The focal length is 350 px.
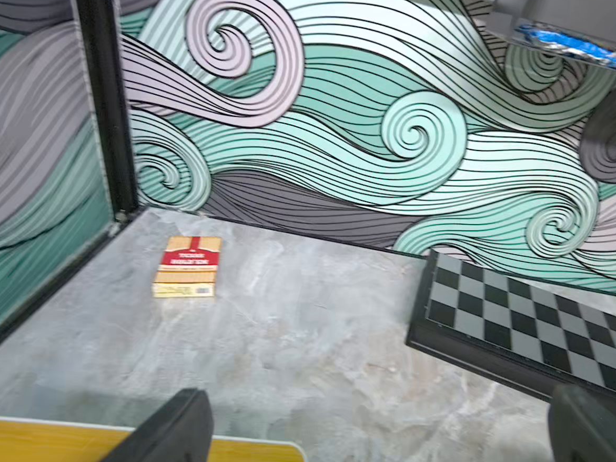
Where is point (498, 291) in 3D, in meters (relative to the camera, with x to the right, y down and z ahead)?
(0.270, 0.081, 0.464)

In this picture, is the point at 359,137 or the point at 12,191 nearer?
the point at 12,191

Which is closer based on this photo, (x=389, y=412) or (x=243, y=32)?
(x=389, y=412)

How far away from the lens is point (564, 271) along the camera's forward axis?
1.889 ft

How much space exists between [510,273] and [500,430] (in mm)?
320

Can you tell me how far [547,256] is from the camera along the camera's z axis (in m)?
0.569

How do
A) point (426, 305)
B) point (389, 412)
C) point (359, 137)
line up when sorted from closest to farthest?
point (389, 412), point (426, 305), point (359, 137)

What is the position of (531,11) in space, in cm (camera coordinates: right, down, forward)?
(20.9, -19.4, 28.6)

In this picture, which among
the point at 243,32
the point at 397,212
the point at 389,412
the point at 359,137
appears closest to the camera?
the point at 389,412

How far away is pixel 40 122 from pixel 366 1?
40.4 centimetres

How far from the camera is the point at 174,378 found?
39.2cm

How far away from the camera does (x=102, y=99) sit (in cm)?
53.2

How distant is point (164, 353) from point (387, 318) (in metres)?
0.256

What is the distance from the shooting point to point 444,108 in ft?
1.583

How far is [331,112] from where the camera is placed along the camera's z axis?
20.39 inches

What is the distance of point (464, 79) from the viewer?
456 millimetres

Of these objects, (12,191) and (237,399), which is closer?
(237,399)

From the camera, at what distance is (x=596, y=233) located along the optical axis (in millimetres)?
531

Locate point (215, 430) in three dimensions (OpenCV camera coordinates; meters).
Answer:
(-0.076, 0.165, 0.353)

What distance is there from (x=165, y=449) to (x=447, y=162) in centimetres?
52.3

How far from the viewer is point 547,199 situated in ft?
1.706

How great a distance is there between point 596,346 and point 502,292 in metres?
0.127

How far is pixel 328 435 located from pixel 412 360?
0.129 meters
